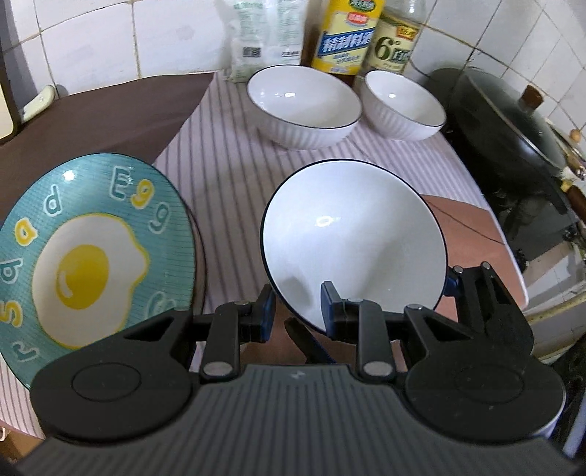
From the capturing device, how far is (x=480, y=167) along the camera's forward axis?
1.176 ft

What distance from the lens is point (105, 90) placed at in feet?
0.961

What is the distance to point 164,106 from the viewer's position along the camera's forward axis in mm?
290

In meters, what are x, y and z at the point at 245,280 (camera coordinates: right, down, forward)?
(-0.038, 0.039, 0.201)

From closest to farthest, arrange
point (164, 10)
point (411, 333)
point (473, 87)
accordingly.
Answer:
point (411, 333) < point (164, 10) < point (473, 87)

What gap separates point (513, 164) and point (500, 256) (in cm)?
15.0

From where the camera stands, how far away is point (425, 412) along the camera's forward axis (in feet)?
0.140

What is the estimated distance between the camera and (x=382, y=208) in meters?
0.188

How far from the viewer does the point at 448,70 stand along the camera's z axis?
1.429 ft

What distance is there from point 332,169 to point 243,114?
18.0 centimetres

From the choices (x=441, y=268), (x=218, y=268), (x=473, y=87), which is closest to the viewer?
(x=441, y=268)

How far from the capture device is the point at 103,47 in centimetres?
24.9

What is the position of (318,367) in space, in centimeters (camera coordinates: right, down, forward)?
(0.5, 3.4, 6.2)

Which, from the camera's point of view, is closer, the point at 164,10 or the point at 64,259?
the point at 64,259

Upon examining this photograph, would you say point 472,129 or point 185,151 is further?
point 472,129

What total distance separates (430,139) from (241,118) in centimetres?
26.9

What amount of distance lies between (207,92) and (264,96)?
100mm

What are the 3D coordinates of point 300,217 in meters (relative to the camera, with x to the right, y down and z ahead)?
(0.003, -0.007, 0.179)

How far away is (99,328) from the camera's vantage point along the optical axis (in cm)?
14.9

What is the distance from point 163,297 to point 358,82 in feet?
1.320

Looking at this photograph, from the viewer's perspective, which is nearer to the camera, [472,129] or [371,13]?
[371,13]

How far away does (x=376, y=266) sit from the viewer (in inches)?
7.59

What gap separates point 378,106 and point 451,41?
1.001 ft
